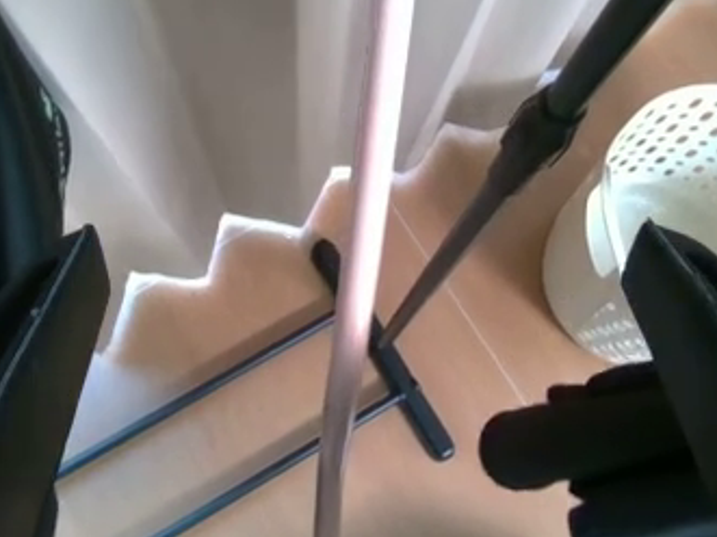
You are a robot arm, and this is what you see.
Work out how far the point at (x=159, y=195) is from the camera's viewpoint. Answer in mm. Roughly is fine.
=> 769 millimeters
Which has the lower depth value, the point at (x=592, y=159) or the point at (x=551, y=118)?
=> the point at (x=551, y=118)
Depth estimate for the point at (x=648, y=154), please. Answer in mm. Roughly is fine.
=> 1143 millimeters
Find the depth of the point at (x=161, y=48). Answer in mm. Roughly is fine.
=> 634 millimeters
What's the length of the vector from the point at (x=551, y=118) to the point at (x=161, y=48)? Answer in mm. Roughly is fine.
=> 410 millimeters
